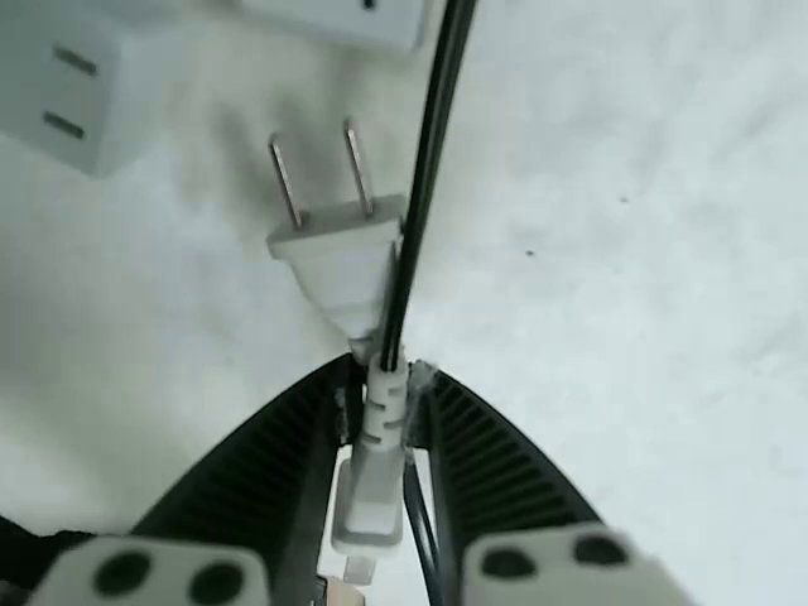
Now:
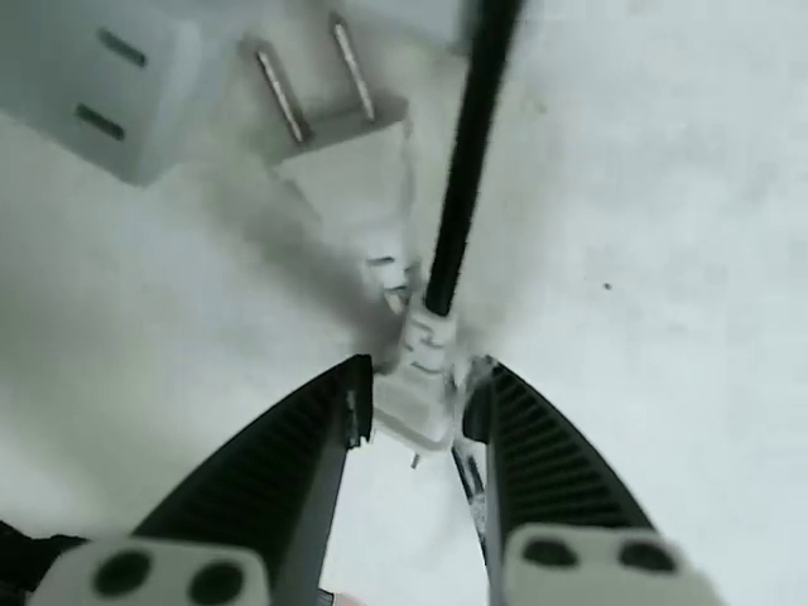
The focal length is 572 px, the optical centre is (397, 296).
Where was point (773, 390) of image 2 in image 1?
[716, 350]
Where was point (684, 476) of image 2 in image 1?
[645, 440]
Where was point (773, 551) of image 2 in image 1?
[741, 513]
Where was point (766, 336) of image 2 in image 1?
[702, 297]
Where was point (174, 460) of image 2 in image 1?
[167, 447]
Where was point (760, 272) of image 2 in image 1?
[688, 236]
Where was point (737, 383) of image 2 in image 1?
[682, 344]
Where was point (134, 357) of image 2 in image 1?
[124, 348]
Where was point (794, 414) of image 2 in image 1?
[740, 373]
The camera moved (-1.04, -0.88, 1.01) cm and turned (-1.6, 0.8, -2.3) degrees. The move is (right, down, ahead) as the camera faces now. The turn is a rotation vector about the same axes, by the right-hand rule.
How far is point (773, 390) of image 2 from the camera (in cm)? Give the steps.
Same point in image 1: (716, 350)
Lens distortion: small
With the camera's turn undone = (716, 350) rotated by (1.6, -0.8, 2.3) degrees = (703, 346)
Disparity in x = 703 - 773 = -70 px
Pixels from centre = 703 - 397 = 306 px
Depth = (focal length × move right - pixels from centre × move ahead) / disparity = (572 × (-1.04) - 306 × 1.01) / (-70) = (-594.88 - 309.06) / (-70) = -903.94 / (-70) = 12.9 cm
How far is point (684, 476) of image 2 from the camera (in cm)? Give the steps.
Same point in image 1: (645, 440)
Lens distortion: small
With the camera's turn undone = (645, 440) rotated by (1.6, -0.8, 2.3) degrees = (628, 432)
Disparity in x = 628 - 684 = -56 px
Pixels from centre = 628 - 397 = 231 px
Depth = (focal length × move right - pixels from centre × move ahead) / disparity = (572 × (-1.04) - 231 × 1.01) / (-56) = (-594.88 - 233.31) / (-56) = -828.19 / (-56) = 14.8 cm
